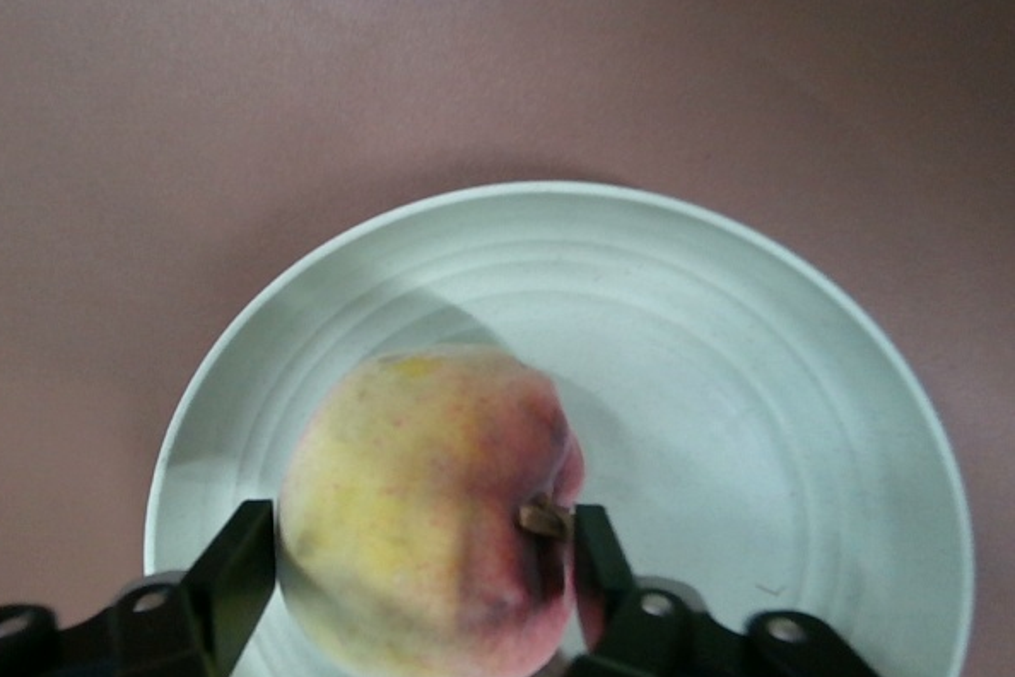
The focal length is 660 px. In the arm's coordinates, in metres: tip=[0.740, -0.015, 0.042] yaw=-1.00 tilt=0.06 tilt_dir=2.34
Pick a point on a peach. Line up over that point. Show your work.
Peach: at (431, 484)
Where the gripper would land: (428, 530)
Error right in the image: about 0.005 m
Error up in the image: about 0.026 m
Image right, in the arm's axes = (cos(yaw), sin(yaw)) = (cos(-1.00), sin(-1.00)) = (0.540, -0.841)
Image up, in the arm's axes = (-sin(yaw), cos(yaw)) = (0.841, 0.540)
Move = error right * image right + error up * image up = 0.005 * (0.540, -0.841) + 0.026 * (0.841, 0.540) = (0.025, 0.010) m
Target = tip + move = (0.740, -0.015) + (0.025, 0.010) = (0.765, -0.005) m
Distance to move = sqrt(0.025^2 + 0.010^2) = 0.027 m
Already lined up (within 0.02 m)? 0.027 >= 0.02, so no
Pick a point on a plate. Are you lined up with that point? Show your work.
Plate: at (769, 462)
Where the gripper would land: (428, 530)
Error right in the image: about 0.098 m
Error up in the image: about 0.003 m
Image right, in the arm's axes = (cos(yaw), sin(yaw)) = (cos(-1.00), sin(-1.00)) = (0.540, -0.841)
Image up, in the arm's axes = (-sin(yaw), cos(yaw)) = (0.841, 0.540)
Move = error right * image right + error up * image up = 0.098 * (0.540, -0.841) + 0.003 * (0.841, 0.540) = (0.055, -0.081) m
Target = tip + move = (0.740, -0.015) + (0.055, -0.081) = (0.795, -0.096) m
Distance to move = sqrt(0.055^2 + (-0.081)^2) = 0.098 m
Lined up (within 0.02 m)? 0.098 >= 0.02, so no
